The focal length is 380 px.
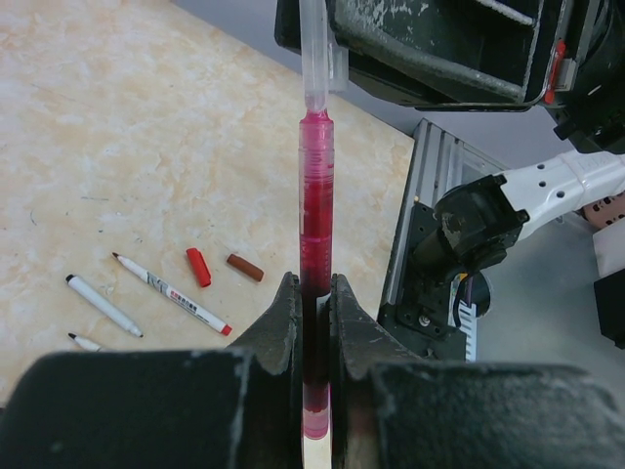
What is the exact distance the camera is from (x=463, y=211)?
0.401 meters

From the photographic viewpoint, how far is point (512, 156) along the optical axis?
0.700m

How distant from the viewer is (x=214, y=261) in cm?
40.3

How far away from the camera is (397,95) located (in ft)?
0.441

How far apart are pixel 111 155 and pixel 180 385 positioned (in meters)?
0.454

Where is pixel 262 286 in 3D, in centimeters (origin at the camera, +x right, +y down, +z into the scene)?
(-5.9, 5.5, 41.0)

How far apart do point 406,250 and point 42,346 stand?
1.319 feet

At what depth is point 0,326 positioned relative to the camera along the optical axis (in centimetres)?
30.3

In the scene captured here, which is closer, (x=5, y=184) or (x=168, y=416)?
(x=168, y=416)

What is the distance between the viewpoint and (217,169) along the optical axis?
0.465m

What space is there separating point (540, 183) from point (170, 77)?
0.473m

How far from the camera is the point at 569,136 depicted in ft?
0.818

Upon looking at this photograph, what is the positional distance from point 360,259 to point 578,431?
45.1 cm

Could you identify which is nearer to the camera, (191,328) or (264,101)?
(191,328)

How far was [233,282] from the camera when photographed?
400 mm

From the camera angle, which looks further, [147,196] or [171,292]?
[147,196]

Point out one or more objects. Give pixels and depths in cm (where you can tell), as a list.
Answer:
- clear pen cap (314, 59)
- red cap (198, 267): 38.5 cm
- brown-red cap (245, 267): 40.5 cm

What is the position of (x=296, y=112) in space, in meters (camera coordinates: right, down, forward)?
(-0.032, -0.184, 0.575)
